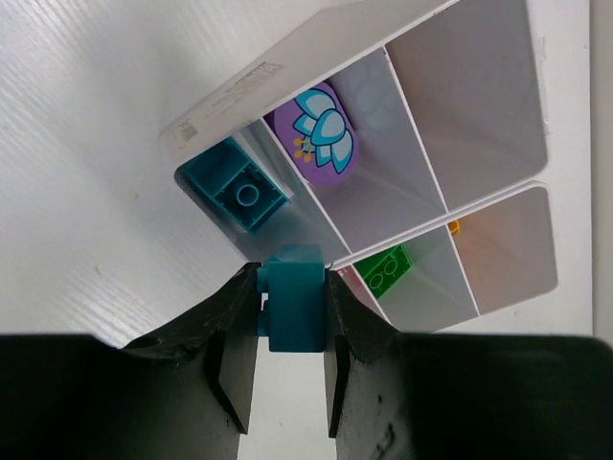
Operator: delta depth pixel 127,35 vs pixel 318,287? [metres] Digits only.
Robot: 0.067
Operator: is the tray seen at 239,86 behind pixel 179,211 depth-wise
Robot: Nope
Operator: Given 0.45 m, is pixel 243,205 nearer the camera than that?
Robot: Yep
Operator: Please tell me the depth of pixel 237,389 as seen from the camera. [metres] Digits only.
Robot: 0.095
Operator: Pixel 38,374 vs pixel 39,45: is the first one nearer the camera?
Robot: Yep
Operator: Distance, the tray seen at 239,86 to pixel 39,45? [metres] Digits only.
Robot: 0.099
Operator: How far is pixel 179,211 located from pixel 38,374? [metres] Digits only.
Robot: 0.229
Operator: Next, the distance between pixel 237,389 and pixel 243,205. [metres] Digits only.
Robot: 0.134
